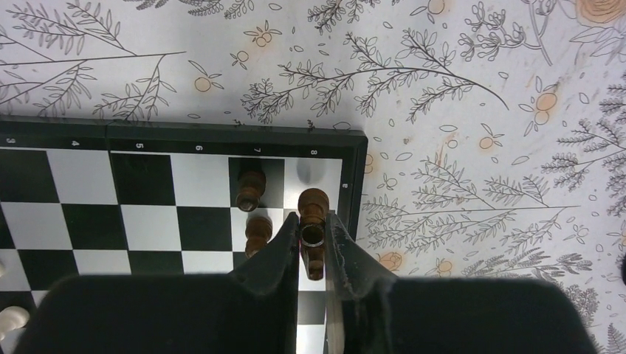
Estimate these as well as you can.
estimated depth of the chessboard at (x=118, y=188) - 0.179 m
estimated depth of the dark brown pawn at (x=253, y=177) - 0.177 m
the dark brown pawn at (x=253, y=177) width - 0.013 m
